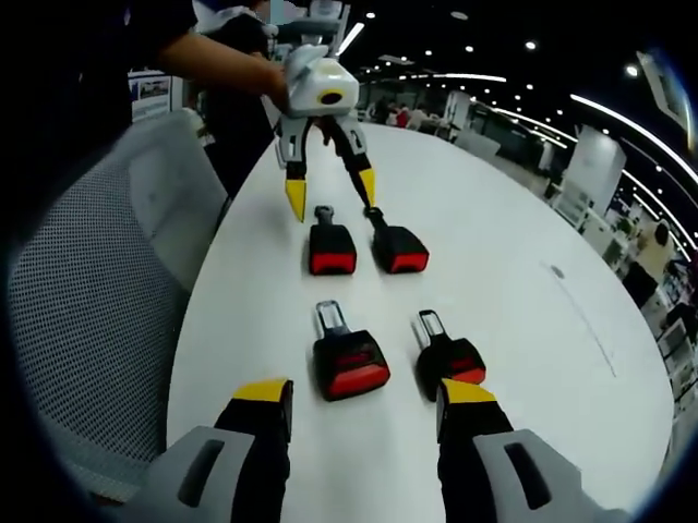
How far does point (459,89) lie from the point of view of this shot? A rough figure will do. Depth: 403 cm.
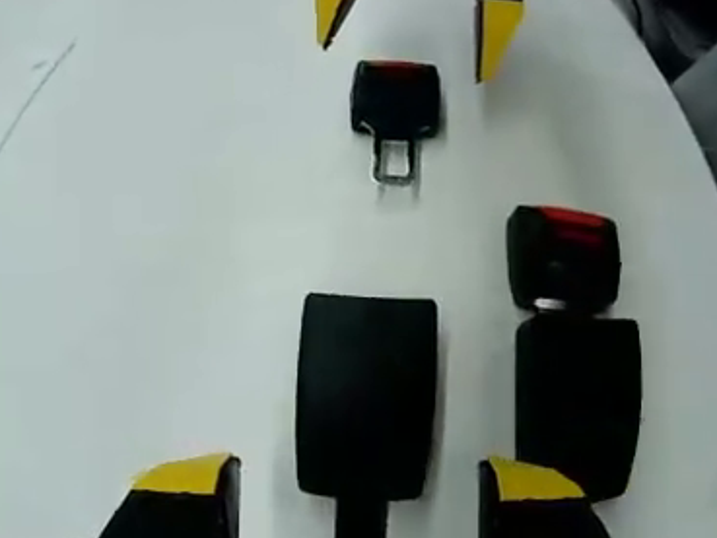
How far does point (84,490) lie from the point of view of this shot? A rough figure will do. Depth: 14 cm.
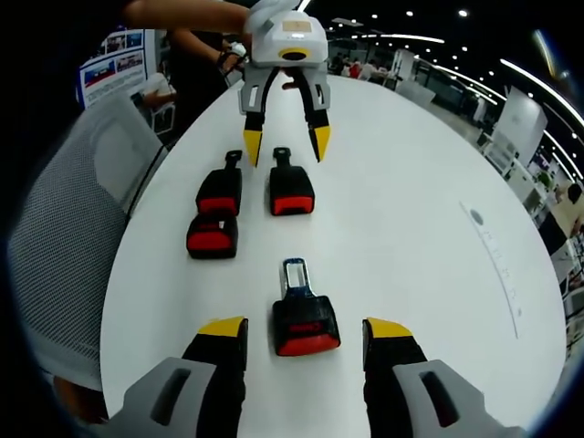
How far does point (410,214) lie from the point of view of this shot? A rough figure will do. Depth: 25 cm.
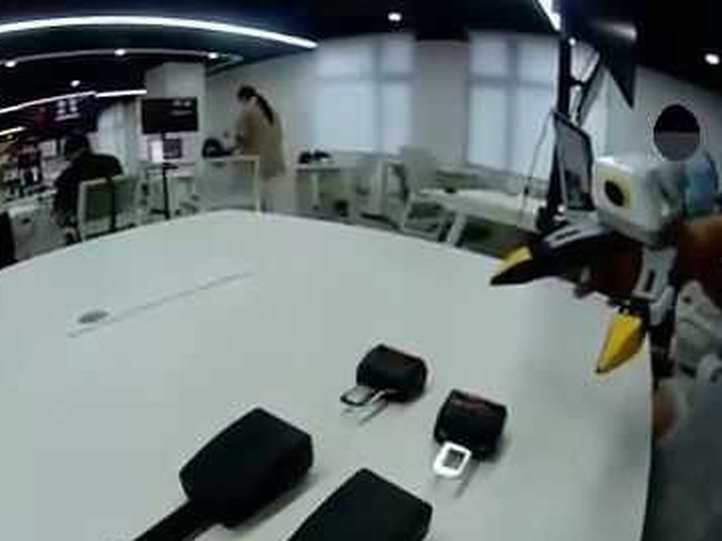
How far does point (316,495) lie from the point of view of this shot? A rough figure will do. Depth: 23 cm.
